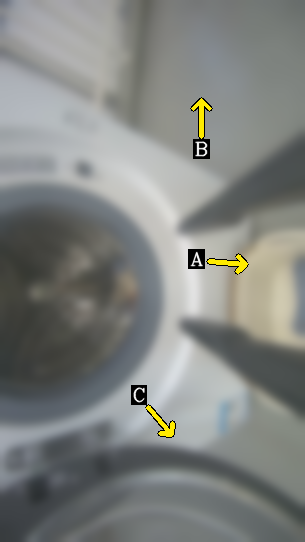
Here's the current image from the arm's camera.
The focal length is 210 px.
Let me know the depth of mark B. The camera is separated from mark B by 0.778 m.
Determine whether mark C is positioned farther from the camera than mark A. no
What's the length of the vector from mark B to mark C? Mark B and mark C are 1.041 m apart.
